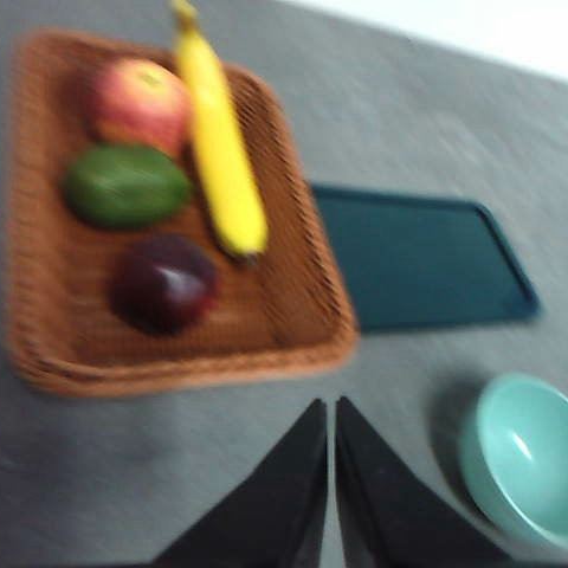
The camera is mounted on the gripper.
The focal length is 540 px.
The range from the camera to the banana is 41.0 centimeters.
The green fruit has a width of 5.3 centimeters.
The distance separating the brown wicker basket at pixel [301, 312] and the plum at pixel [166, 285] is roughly 10.1 centimeters.
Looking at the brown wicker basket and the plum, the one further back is the brown wicker basket.
